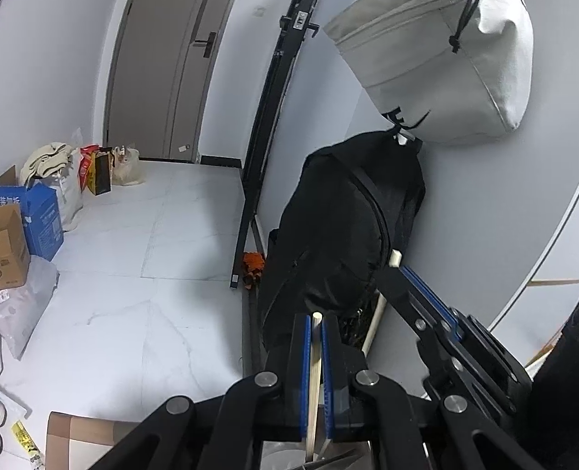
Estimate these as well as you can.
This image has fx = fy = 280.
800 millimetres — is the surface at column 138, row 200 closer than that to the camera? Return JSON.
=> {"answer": false}
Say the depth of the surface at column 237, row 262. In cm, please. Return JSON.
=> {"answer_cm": 102.9}
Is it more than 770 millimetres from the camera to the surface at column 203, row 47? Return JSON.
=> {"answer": true}
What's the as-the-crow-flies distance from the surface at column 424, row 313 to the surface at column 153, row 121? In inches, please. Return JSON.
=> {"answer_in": 91.1}
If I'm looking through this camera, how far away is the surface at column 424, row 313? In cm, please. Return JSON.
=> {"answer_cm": 14.0}
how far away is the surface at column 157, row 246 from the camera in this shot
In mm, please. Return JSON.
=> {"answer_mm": 1188}
